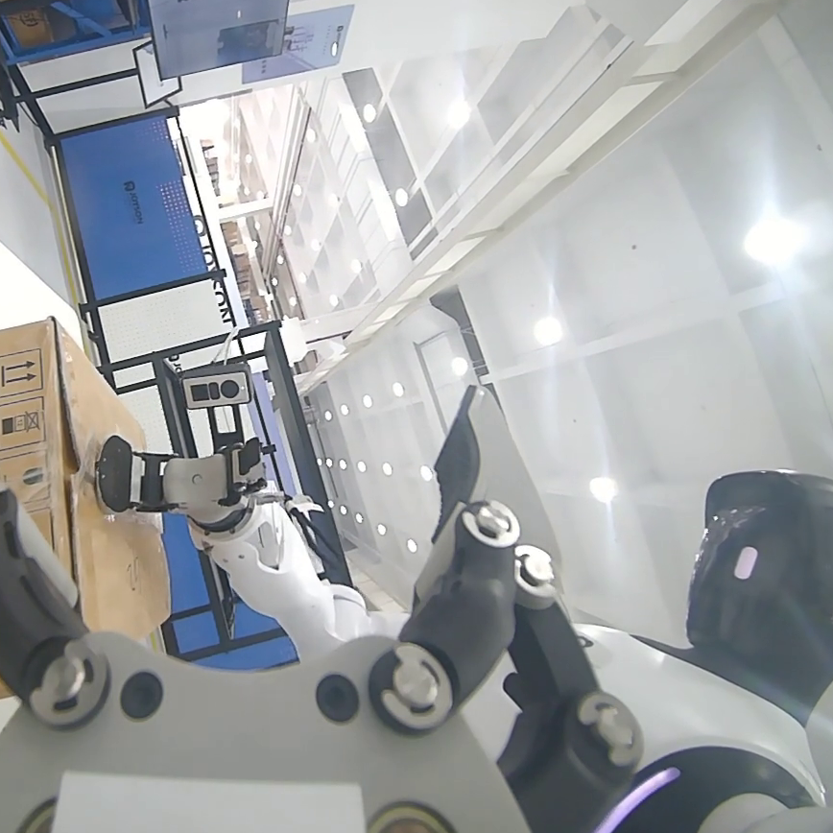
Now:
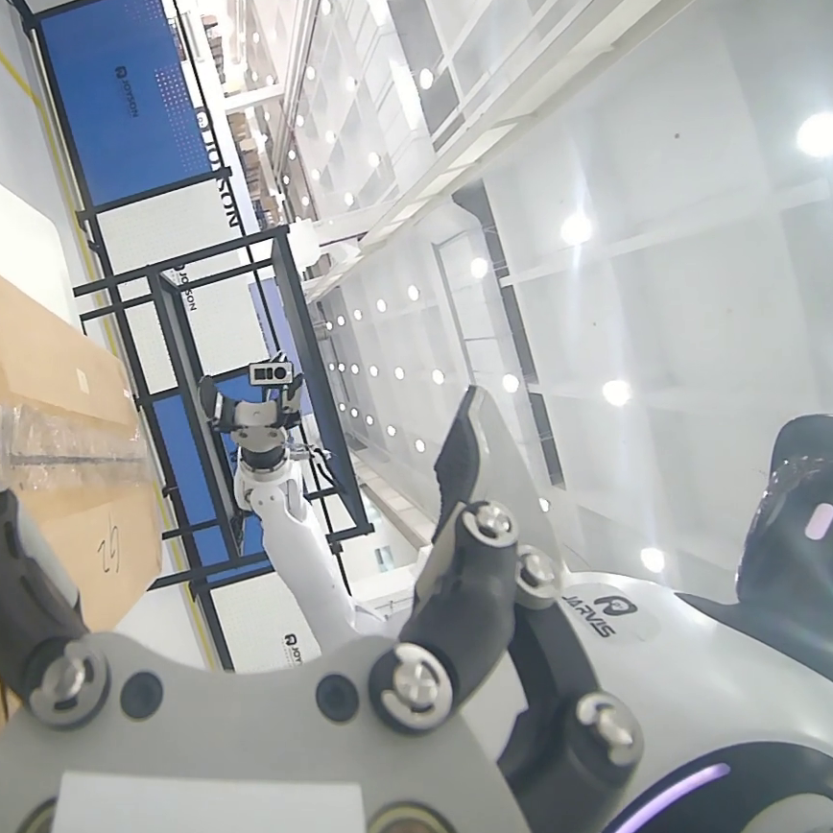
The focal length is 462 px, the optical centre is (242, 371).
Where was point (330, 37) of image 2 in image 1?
[315, 161]
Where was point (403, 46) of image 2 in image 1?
[380, 170]
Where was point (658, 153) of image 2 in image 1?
[615, 261]
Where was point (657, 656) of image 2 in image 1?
[612, 680]
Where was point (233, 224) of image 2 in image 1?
[226, 319]
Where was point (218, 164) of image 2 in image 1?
[213, 265]
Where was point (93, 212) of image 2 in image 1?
[95, 305]
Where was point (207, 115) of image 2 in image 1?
[204, 222]
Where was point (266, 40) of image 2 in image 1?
[257, 161]
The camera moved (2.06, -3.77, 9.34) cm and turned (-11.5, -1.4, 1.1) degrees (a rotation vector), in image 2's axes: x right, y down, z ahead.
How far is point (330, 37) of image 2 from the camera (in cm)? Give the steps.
Same point in image 1: (315, 161)
Lens distortion: too large to triangulate
Estimated depth ≈ 475.6 cm
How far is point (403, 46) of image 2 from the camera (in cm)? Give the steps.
Same point in image 1: (380, 170)
Lens distortion: too large to triangulate
Estimated depth ≈ 450.9 cm
